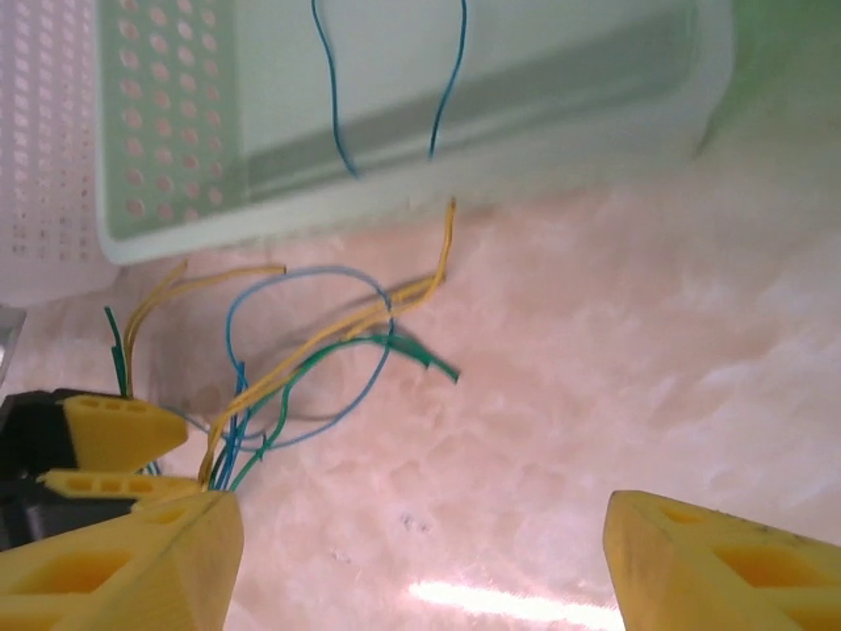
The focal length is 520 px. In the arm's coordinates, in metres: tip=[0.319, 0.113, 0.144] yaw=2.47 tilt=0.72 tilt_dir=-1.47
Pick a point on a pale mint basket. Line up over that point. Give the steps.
Pale mint basket: pixel (580, 92)
Going straight down, the gripper lands at: (594, 418)
Error right in the picture: about -0.001 m
Error up in the picture: about 0.132 m
Picture right, in the arm's axes = (cos(yaw), sin(yaw)) = (cos(2.47), sin(2.47)) = (-0.783, 0.622)
Picture up, in the arm's axes = (-sin(yaw), cos(yaw)) = (-0.622, -0.783)
Move = error right * picture right + error up * picture up = -0.001 * (-0.783, 0.622) + 0.132 * (-0.622, -0.783) = (-0.081, -0.104) m
Target = tip + move = (0.319, 0.113) + (-0.081, -0.104) = (0.238, 0.009) m
Length of the move = sqrt((-0.081)^2 + (-0.104)^2) = 0.132 m
Lined up before moving (within 0.02 m)? 0.132 >= 0.02, so no
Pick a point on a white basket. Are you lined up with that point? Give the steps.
White basket: pixel (50, 257)
Going straight down, the gripper lands at: (594, 418)
Error right in the picture: about -0.302 m
Error up in the picture: about 0.084 m
Picture right, in the arm's axes = (cos(yaw), sin(yaw)) = (cos(2.47), sin(2.47)) = (-0.783, 0.622)
Picture up, in the arm's axes = (-sin(yaw), cos(yaw)) = (-0.622, -0.783)
Move = error right * picture right + error up * picture up = -0.302 * (-0.783, 0.622) + 0.084 * (-0.622, -0.783) = (0.184, -0.254) m
Target = tip + move = (0.319, 0.113) + (0.184, -0.254) = (0.503, -0.141) m
Length of the move = sqrt(0.184^2 + (-0.254)^2) = 0.314 m
Lined up (within 0.02 m)? 0.314 >= 0.02, so no
